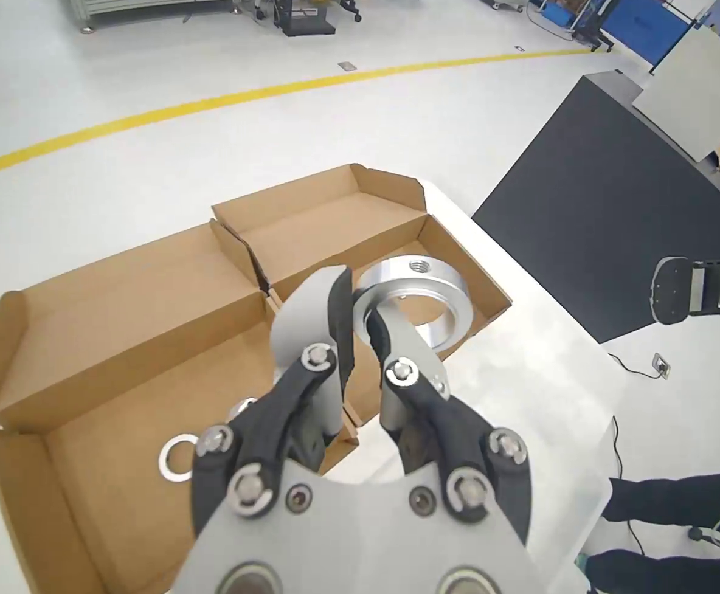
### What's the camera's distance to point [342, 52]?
about 234.3 cm

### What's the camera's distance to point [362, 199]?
about 61.0 cm

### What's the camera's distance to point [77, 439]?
about 31.3 cm

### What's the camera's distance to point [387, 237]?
about 49.8 cm

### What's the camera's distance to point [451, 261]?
about 52.6 cm

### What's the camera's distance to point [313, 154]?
about 171.4 cm

